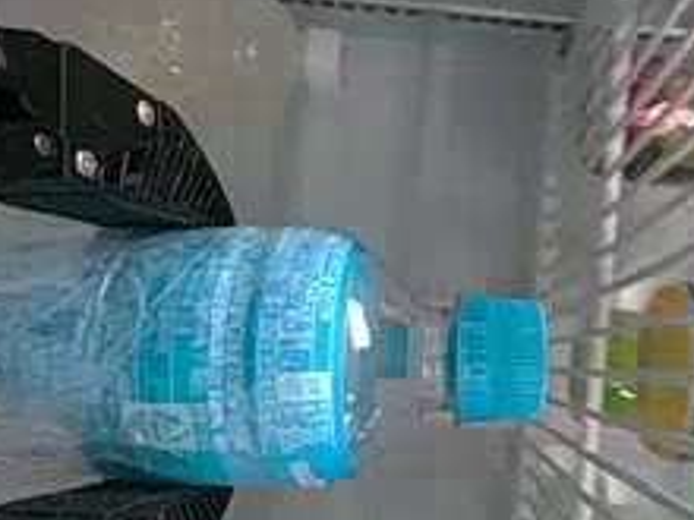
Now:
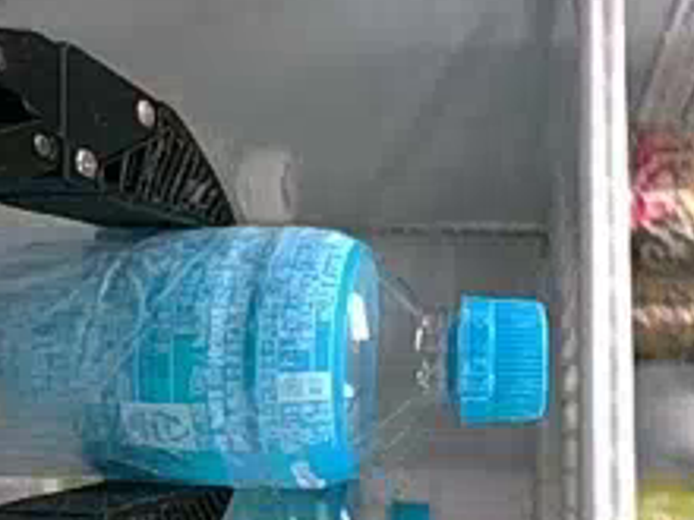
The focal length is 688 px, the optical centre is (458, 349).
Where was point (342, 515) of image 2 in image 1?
hidden
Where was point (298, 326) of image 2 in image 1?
moved
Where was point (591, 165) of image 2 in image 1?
out of view
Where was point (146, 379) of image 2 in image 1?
moved
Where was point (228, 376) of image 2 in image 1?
moved
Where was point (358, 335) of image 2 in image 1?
moved
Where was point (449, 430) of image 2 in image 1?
[435, 253]
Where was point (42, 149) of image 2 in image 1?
on the gripper
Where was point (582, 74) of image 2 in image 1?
out of view
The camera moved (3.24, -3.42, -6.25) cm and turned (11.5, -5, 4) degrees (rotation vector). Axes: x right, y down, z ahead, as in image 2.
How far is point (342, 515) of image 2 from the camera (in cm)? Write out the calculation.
Match in image 1: hidden, so can't triangulate
Estimated depth ≈ 36.6 cm
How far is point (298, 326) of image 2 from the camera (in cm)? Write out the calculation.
Match in image 1: it moved, so can't triangulate
Estimated depth ≈ 15.2 cm
